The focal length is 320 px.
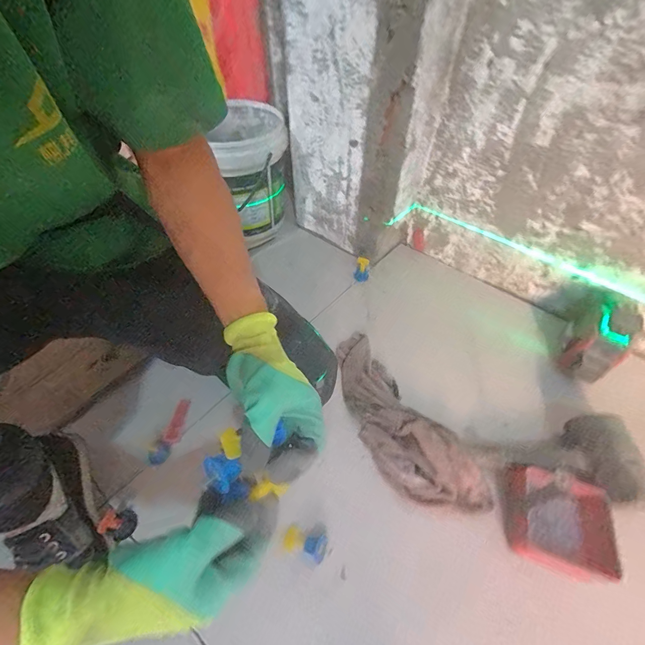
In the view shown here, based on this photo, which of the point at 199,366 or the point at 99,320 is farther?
the point at 199,366

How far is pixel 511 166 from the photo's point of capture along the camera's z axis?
22.55 inches

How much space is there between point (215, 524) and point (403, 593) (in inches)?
11.28

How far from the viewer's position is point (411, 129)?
548 mm

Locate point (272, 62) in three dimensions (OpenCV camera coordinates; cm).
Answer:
(-11.3, -58.6, 72.8)

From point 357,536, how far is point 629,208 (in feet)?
2.046

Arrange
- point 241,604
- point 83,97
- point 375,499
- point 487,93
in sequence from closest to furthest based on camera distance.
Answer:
point 83,97 < point 241,604 < point 375,499 < point 487,93

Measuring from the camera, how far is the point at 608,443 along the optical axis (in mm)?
439

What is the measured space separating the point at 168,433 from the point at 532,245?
2.407 feet

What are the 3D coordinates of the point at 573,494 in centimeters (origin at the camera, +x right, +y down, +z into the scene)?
(33.5, 23.0, 43.1)

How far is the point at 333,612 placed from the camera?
38.1 centimetres

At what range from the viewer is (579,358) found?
537 mm

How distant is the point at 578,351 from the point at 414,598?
44.8cm

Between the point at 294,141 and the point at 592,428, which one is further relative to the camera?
the point at 294,141

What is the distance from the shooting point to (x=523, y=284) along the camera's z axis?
68.1 centimetres

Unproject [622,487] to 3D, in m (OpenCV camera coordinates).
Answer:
(0.373, 0.205, 0.401)

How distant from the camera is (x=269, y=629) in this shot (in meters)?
0.369

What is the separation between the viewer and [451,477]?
445 mm

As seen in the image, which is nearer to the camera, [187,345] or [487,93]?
[187,345]

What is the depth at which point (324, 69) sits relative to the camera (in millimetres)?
546

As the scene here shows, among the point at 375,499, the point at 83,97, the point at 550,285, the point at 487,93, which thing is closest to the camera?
the point at 83,97

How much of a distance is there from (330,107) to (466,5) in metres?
0.240

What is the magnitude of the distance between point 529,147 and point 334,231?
40.9 centimetres
